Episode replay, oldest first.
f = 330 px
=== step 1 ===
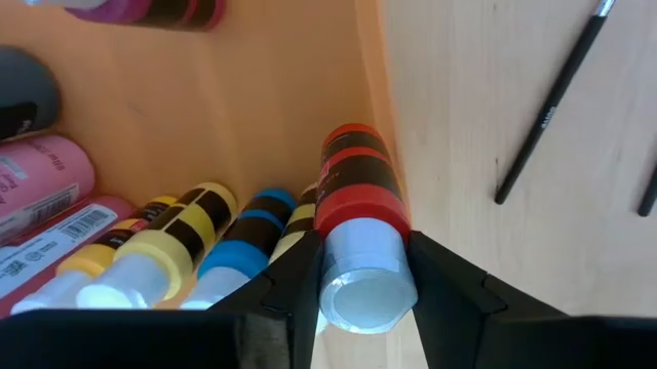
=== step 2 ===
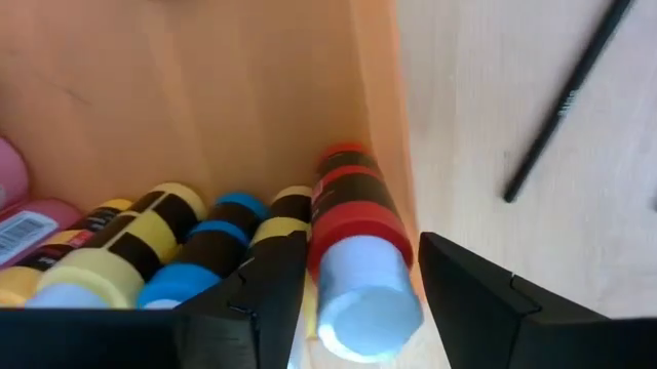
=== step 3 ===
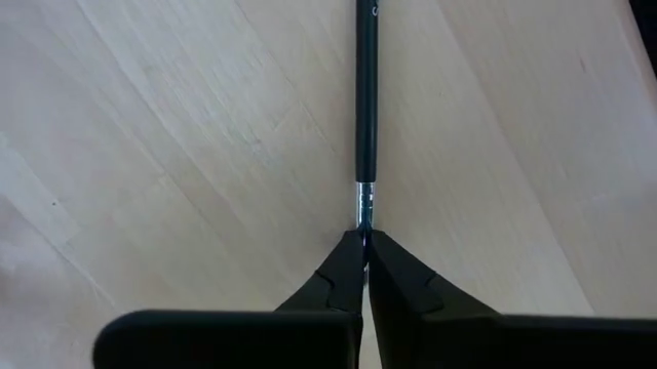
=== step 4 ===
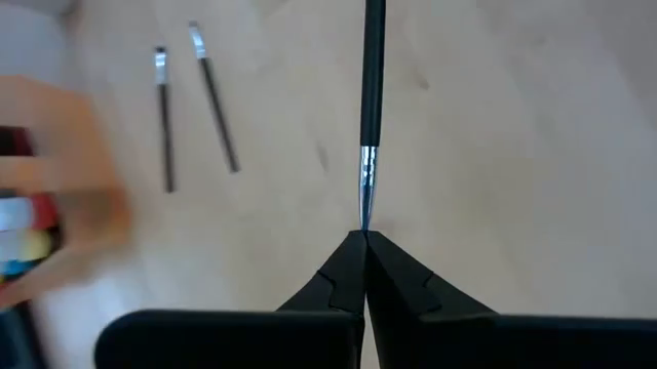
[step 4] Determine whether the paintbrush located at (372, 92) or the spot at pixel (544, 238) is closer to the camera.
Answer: The paintbrush located at (372, 92).
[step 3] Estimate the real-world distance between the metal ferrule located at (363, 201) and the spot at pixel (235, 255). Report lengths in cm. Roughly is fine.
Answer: 4 cm.
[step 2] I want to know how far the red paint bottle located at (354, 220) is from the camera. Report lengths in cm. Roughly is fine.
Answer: 10 cm.
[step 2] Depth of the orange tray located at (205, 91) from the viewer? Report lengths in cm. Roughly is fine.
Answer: 16 cm.
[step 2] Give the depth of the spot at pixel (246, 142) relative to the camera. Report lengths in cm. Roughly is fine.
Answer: 17 cm.
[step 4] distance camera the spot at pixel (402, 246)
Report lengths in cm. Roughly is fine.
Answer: 24 cm.
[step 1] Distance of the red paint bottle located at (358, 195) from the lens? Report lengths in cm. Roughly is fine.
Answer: 10 cm.
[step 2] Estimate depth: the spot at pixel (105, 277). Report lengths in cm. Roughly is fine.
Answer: 11 cm.
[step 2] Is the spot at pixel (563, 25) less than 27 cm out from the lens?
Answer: Yep.
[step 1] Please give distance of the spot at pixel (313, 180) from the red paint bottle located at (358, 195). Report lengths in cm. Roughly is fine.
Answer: 11 cm.
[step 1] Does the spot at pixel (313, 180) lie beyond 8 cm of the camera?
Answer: Yep.
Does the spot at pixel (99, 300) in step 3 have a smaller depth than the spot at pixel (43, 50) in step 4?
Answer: Yep.
